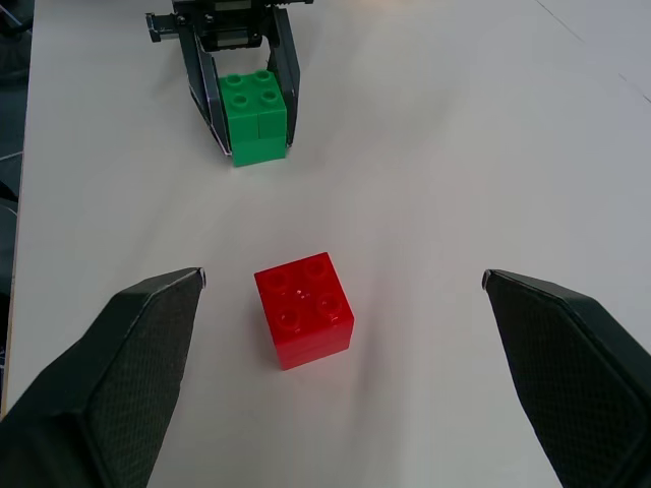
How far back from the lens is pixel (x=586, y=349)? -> 6 centimetres
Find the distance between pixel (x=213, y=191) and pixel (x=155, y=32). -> 9 centimetres
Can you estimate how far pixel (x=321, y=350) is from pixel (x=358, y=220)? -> 8 centimetres
